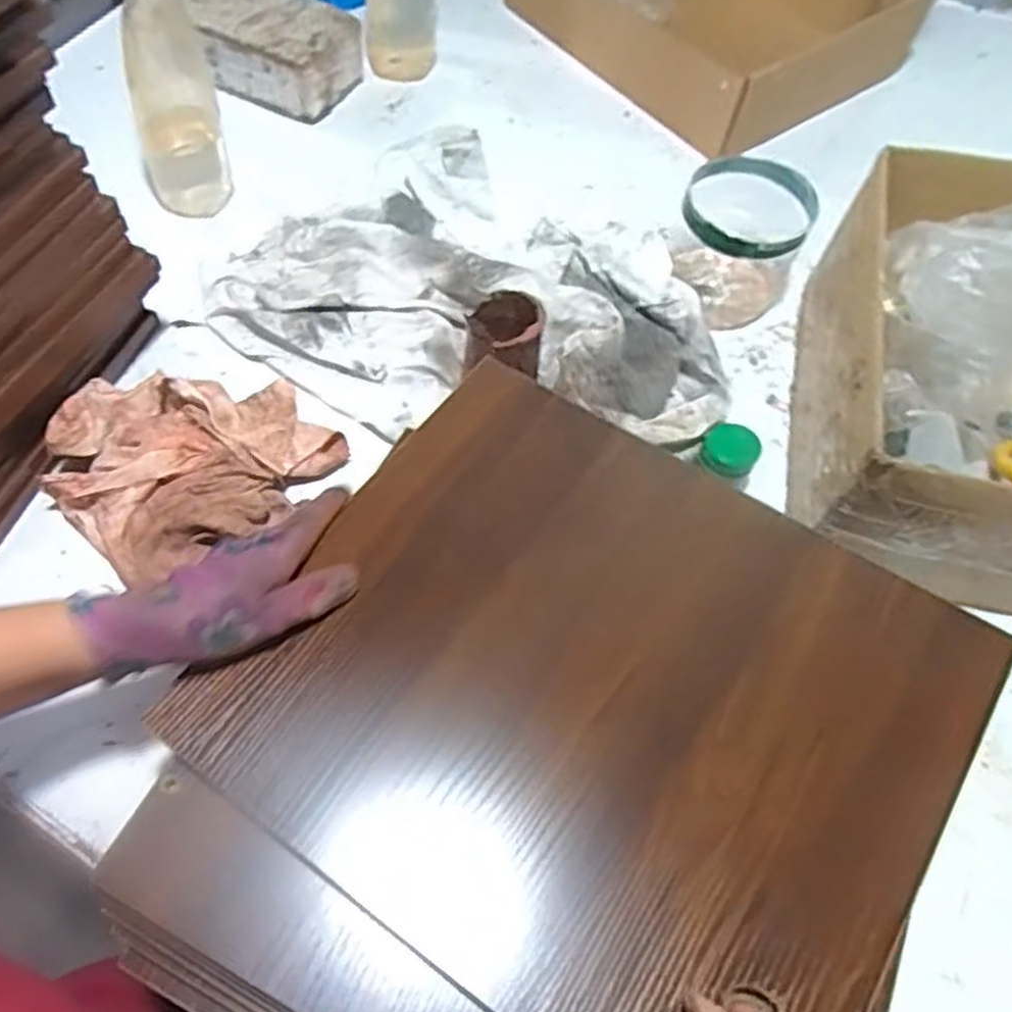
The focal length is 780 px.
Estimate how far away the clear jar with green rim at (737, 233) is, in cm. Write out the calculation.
Edges: (742, 155), (742, 328)
Real size ≈ 14.6 cm
Size in pixels = 328 − 155 = 173 px
Depth = focal length × real size ÷ size in pixels = 780 × 14.6 ÷ 173 = 65.8 cm
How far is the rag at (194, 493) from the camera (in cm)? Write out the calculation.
Edges: (44, 447), (348, 447)
Real size ≈ 23.0 cm
Size in pixels = 348 − 44 = 304 px
Depth = focal length × real size ÷ size in pixels = 780 × 23.0 ÷ 304 = 59.0 cm
